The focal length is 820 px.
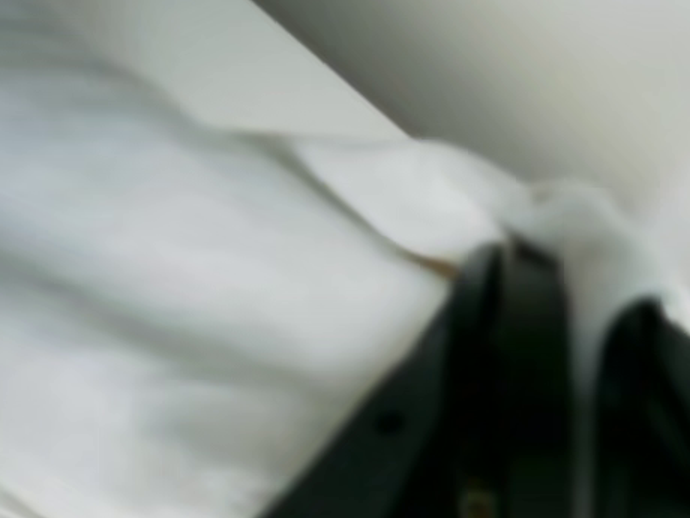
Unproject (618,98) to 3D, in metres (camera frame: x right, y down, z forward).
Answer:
(0.202, -0.121, 0.597)

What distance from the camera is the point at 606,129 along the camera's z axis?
0.623m

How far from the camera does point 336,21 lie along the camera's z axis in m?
0.742

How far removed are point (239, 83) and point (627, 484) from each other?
1.806ft

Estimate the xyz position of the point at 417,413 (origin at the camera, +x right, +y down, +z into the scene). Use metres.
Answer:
(0.008, 0.016, 0.087)

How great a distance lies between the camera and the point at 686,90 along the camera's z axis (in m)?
0.555

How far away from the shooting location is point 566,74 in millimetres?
617

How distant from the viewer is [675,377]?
0.279 ft

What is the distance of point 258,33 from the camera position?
63.1 centimetres

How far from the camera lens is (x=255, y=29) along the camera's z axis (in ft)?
2.072

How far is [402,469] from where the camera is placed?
78 mm

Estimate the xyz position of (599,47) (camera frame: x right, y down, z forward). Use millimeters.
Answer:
(182, -153, 582)

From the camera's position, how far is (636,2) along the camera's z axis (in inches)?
21.30
